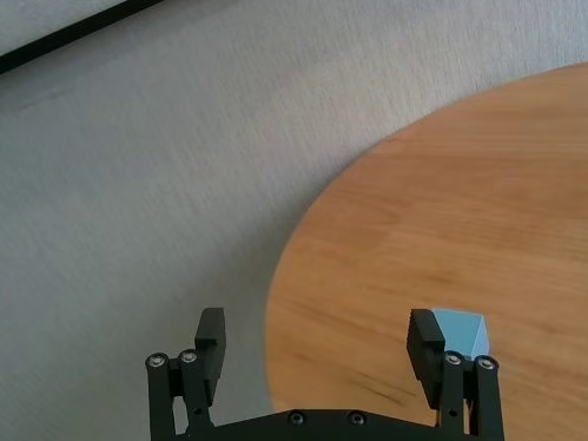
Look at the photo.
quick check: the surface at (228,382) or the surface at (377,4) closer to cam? Pretty sure it's the surface at (377,4).
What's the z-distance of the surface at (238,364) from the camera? Depth: 633 millimeters.
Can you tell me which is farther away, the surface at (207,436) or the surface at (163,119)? The surface at (163,119) is farther.
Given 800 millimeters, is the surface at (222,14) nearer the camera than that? yep
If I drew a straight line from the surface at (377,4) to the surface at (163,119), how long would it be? Looks like 262 millimeters.
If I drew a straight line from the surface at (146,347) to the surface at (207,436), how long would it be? Straight line: 505 millimeters.
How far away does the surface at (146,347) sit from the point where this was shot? Looks like 573 millimeters.
